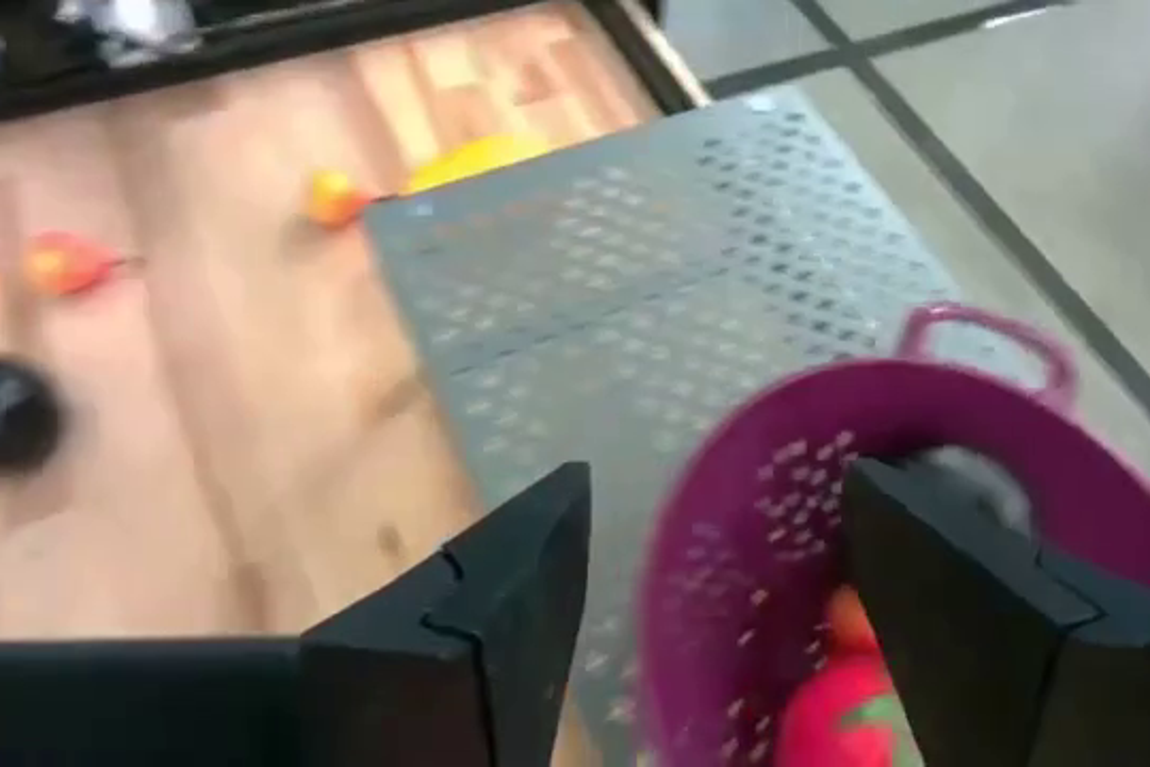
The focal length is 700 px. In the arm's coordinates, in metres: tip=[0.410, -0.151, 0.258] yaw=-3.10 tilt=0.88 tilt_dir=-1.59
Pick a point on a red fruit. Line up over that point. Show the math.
Red fruit: pixel (844, 727)
Going straight down, the gripper lands at: (685, 605)
Error right in the image ~ 0.038 m
Error up in the image ~ -0.029 m
Image right, in the arm's axes = (cos(yaw), sin(yaw)) = (cos(-3.10), sin(-3.10)) = (-0.999, -0.042)
Image up, in the arm's axes = (-sin(yaw), cos(yaw)) = (0.042, -0.999)
Move = error right * image right + error up * image up = 0.038 * (-0.999, -0.042) + (-0.029) * (0.042, -0.999) = (-0.039, 0.027) m
Target = tip + move = (0.410, -0.151) + (-0.039, 0.027) = (0.371, -0.124) m
Length of the move = sqrt((-0.039)**2 + 0.027**2) = 0.047 m
Lined up to begin with (within 0.02 m)? 0.047 >= 0.02, so no
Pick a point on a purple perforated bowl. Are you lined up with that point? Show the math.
Purple perforated bowl: pixel (740, 578)
Going straight down, the gripper lands at: (685, 605)
Error right in the image ~ 0.020 m
Error up in the image ~ 0.014 m
Image right, in the arm's axes = (cos(yaw), sin(yaw)) = (cos(-3.10), sin(-3.10)) = (-0.999, -0.042)
Image up, in the arm's axes = (-sin(yaw), cos(yaw)) = (0.042, -0.999)
Move = error right * image right + error up * image up = 0.020 * (-0.999, -0.042) + 0.014 * (0.042, -0.999) = (-0.019, -0.015) m
Target = tip + move = (0.410, -0.151) + (-0.019, -0.015) = (0.391, -0.166) m
Length of the move = sqrt((-0.019)**2 + (-0.015)**2) = 0.024 m
Lined up (within 0.02 m)? 0.024 >= 0.02, so no
